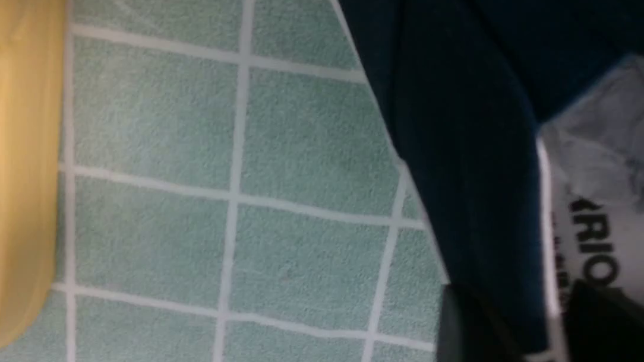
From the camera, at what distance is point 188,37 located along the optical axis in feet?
0.463

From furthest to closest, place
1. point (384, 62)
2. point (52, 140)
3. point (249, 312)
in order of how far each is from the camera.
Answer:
point (249, 312), point (52, 140), point (384, 62)

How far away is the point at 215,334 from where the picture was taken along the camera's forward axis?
169 millimetres

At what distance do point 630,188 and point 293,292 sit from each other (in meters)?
0.095

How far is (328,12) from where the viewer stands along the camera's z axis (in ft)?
0.455

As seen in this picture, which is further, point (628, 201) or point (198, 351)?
point (198, 351)

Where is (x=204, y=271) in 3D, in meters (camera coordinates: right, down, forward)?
(-0.036, 0.028, 0.162)

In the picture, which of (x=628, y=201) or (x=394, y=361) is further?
(x=394, y=361)

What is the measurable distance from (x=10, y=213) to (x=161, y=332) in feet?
0.196

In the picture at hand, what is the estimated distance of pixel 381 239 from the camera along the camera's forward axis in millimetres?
157

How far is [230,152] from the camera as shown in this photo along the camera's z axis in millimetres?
150

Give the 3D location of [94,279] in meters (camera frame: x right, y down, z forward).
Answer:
(-0.070, 0.030, 0.164)

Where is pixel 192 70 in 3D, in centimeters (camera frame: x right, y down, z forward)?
(-3.5, -3.0, 14.4)

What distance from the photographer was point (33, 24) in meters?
0.125

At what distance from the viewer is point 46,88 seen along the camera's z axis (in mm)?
136

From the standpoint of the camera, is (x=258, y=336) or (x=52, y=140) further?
(x=258, y=336)

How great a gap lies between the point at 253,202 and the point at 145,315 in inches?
2.05

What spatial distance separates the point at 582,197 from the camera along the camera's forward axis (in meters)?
0.133

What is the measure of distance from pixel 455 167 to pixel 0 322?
12.5 cm

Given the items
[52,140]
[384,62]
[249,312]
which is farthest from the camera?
[249,312]

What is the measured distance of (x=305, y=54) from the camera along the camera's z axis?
0.142 m

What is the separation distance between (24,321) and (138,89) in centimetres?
7.5

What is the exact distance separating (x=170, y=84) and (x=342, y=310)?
0.083m
